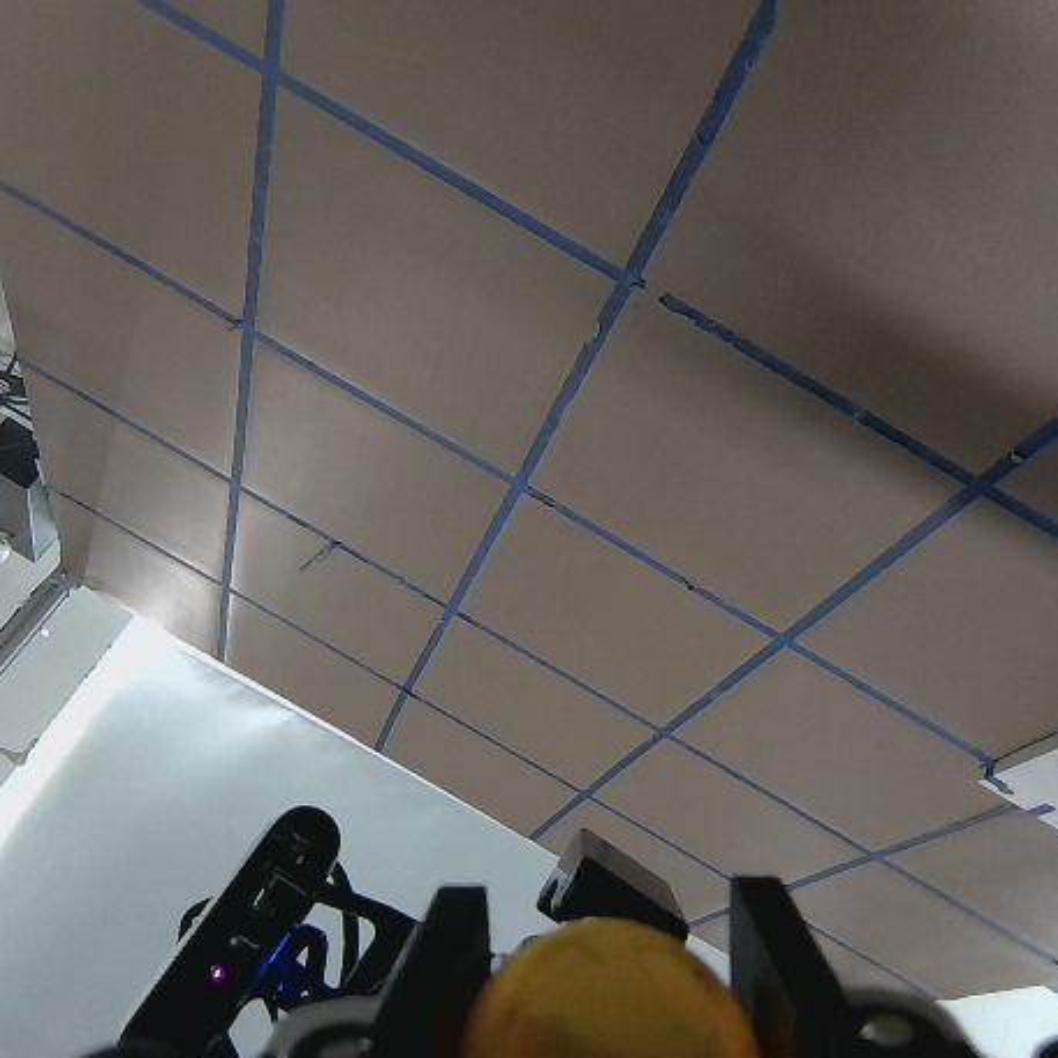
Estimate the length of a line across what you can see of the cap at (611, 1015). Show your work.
Physical size ~ 3.2 cm
Edges: (473, 1015), (746, 1015)
Size in the image = 746 - 473 = 273 px
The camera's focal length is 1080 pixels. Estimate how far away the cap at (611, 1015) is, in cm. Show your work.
Distance = focal length * physical size / size in the image = 1080 * 3.2 / 273 = 12.7 cm
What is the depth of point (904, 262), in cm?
54.3
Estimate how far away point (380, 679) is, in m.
1.256
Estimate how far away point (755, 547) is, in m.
0.769
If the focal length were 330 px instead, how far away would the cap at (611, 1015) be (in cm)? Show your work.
Distance = focal length * physical size / size in the image = 330 * 3.2 / 273 = 3.9 cm
